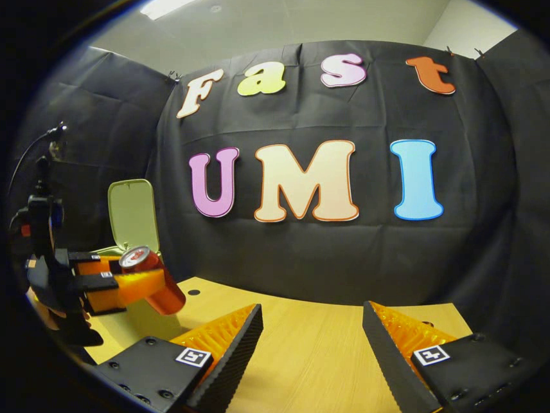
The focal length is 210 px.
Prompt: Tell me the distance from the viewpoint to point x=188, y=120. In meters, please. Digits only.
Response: 0.957

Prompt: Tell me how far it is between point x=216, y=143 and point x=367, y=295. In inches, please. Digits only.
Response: 37.1

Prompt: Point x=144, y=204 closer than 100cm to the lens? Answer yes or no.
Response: yes

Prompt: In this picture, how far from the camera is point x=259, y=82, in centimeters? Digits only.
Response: 79.3

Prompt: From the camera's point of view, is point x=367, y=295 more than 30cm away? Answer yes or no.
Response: yes

